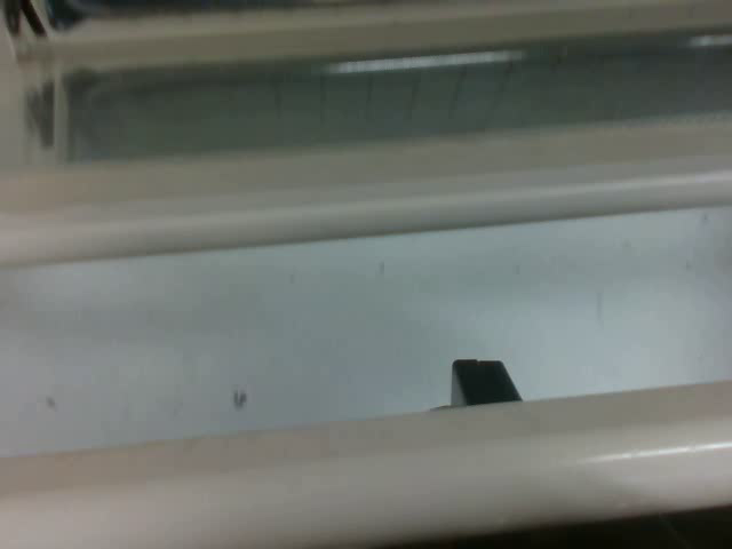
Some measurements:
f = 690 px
Q: From where this photo was taken, how far away is point (419, 335)? Give it in m.
A: 0.289 m
Q: Could you estimate how far point (332, 350) is from the camera? Give it in m.
A: 0.286 m
Q: Point (255, 373) is less than 0.2 m from camera, true?
A: no
Q: Estimate the camera's range to point (214, 276). Give it in m.
A: 0.303 m
Q: What is the distance between the camera and point (439, 244)? Give it in m.
A: 0.311 m
Q: What's the distance to point (126, 410) from the camera position? Give it in m.
A: 0.273 m
Q: Compute the norm of the vector from point (439, 244) to point (255, 373). Give it in m.
A: 0.100 m
Q: Roughly how far is point (126, 410) from point (332, 350) in the actual scene? Give it in m.
A: 0.084 m
